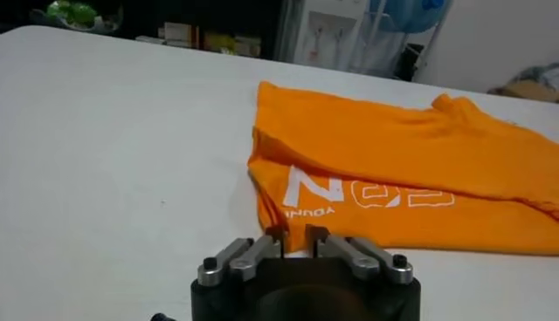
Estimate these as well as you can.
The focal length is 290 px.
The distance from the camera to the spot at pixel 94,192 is 24 cm.
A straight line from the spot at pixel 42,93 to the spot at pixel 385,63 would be 189 cm long.
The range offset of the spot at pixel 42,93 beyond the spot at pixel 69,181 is 10 cm.
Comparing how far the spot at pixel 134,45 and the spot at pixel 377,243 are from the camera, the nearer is the spot at pixel 377,243.
